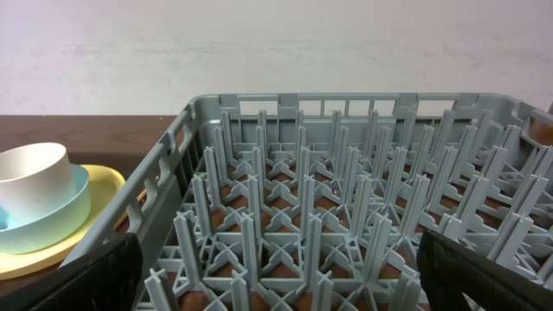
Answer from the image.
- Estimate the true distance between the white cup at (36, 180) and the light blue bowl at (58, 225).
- roughly 0.053 m
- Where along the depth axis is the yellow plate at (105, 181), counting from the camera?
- Its depth is about 0.397 m.
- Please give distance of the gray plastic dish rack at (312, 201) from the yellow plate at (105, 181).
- Close to 0.303 m.
